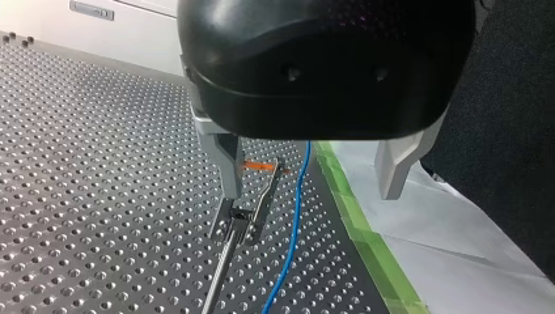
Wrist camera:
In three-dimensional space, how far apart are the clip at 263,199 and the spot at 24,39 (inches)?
28.5
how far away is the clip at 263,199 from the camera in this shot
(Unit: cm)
24.3
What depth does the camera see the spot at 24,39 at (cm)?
73.5
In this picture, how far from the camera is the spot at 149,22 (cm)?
118.1
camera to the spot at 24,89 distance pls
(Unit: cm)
56.7
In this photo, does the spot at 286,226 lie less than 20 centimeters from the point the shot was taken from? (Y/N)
N.
